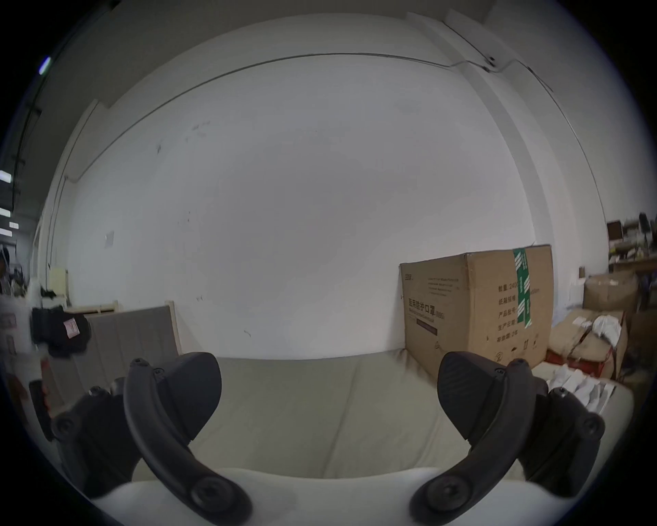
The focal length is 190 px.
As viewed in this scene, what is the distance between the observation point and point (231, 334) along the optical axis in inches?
41.61

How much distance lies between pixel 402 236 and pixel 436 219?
0.26 meters

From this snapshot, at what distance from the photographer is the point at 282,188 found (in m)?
1.11

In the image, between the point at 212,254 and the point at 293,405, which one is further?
the point at 212,254

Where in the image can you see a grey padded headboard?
(134, 333)

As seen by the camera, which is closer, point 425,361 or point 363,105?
point 425,361

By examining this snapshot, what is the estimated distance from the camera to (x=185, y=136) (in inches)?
46.39

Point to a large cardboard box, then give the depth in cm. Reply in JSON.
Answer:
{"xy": [472, 309], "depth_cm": 44.9}

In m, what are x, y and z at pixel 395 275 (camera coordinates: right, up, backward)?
(0.377, -0.071, -1.059)

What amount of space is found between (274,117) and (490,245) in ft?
5.89

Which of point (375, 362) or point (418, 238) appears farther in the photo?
point (418, 238)

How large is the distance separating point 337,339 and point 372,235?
621 millimetres

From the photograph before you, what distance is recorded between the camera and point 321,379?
0.77m

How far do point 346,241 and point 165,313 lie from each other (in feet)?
4.17

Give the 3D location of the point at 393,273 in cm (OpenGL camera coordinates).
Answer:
(36.7, -5.5, -106.0)

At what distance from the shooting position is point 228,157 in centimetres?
113.9

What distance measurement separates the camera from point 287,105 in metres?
1.16

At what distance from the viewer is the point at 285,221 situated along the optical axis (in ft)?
3.59

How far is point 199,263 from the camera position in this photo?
1.09m
